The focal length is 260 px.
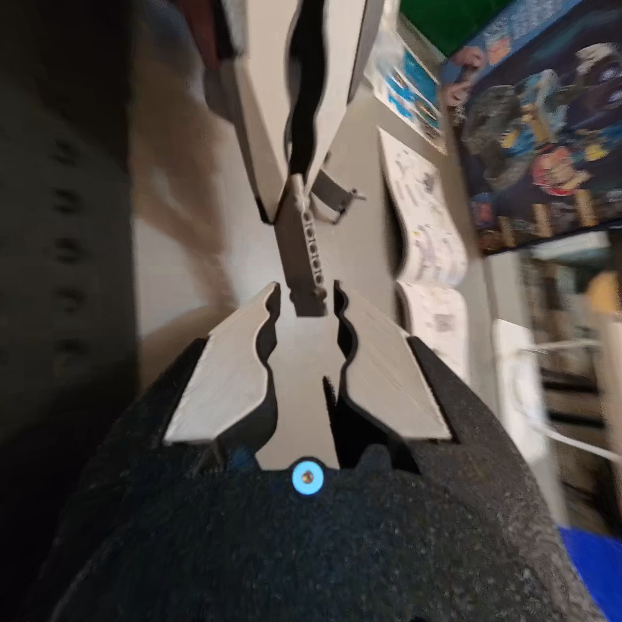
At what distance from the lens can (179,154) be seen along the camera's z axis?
0.162 meters

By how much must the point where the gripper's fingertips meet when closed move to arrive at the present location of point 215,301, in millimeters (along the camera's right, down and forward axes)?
(-60, 9, 13)

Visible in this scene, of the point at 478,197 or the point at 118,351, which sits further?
the point at 478,197

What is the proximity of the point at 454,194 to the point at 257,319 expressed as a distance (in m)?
0.436

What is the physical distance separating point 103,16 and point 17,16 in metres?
0.039

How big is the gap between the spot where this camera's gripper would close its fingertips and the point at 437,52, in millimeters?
548

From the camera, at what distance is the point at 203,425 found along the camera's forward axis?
6.5cm

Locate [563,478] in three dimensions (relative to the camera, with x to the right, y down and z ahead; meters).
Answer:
(2.626, 1.742, 2.718)

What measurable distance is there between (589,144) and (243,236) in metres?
0.437

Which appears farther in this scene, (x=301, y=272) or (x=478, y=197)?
(x=478, y=197)

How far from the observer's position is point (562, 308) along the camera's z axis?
3099mm

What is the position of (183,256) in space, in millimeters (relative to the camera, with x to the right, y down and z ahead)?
(-77, -33, 157)

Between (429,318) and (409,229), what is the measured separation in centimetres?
9.9

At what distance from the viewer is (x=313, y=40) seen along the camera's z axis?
0.371 ft

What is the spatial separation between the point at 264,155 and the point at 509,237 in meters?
0.439

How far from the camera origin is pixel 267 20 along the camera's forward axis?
9.4cm

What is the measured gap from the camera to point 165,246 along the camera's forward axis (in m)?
0.151

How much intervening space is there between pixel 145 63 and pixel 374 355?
21.3cm

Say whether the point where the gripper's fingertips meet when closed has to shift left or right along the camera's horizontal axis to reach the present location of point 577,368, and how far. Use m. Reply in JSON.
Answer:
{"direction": "right", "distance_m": 3.051}

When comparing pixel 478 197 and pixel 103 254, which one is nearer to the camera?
pixel 103 254

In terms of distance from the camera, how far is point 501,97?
37.5 cm

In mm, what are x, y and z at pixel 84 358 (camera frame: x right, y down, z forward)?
(-96, 20, 110)

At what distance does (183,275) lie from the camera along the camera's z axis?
155 millimetres

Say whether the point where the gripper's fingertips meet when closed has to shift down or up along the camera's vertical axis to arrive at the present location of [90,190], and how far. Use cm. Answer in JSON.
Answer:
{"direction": "up", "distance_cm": 3.9}

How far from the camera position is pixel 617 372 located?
30.9 cm

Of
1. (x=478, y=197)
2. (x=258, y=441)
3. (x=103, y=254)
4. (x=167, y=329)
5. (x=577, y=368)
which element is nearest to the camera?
(x=258, y=441)

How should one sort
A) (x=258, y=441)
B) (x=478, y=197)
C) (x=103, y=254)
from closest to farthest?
(x=258, y=441)
(x=103, y=254)
(x=478, y=197)
